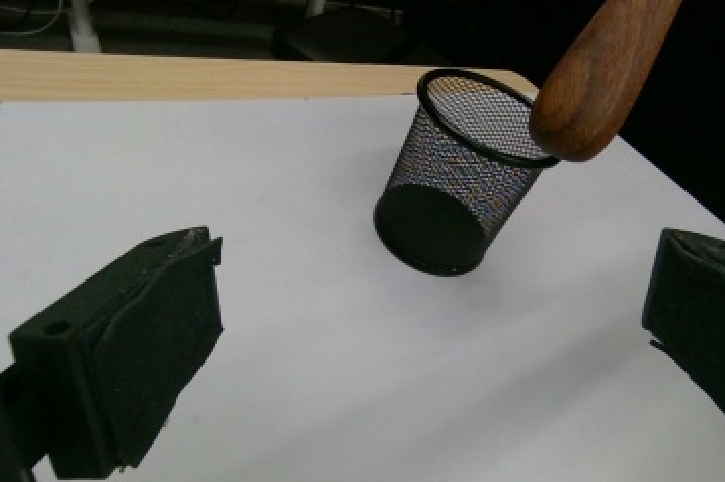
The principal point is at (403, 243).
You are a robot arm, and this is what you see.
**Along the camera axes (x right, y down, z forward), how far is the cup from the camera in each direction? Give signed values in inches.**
1.4, -1.6, 8.8

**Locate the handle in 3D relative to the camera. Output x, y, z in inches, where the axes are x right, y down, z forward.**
2.5, -2.1, 5.7

